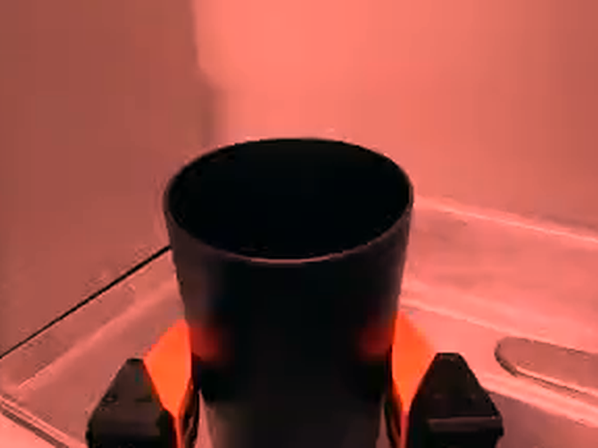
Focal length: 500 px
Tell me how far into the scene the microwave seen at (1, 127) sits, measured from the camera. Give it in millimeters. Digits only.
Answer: 346
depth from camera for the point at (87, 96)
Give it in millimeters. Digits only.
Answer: 408
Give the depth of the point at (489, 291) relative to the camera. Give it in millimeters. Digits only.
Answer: 512
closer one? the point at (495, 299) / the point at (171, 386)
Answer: point at (171, 386)
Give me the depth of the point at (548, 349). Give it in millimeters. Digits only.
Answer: 444
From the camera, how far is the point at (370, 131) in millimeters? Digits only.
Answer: 538
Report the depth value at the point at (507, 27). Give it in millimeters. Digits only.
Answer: 446
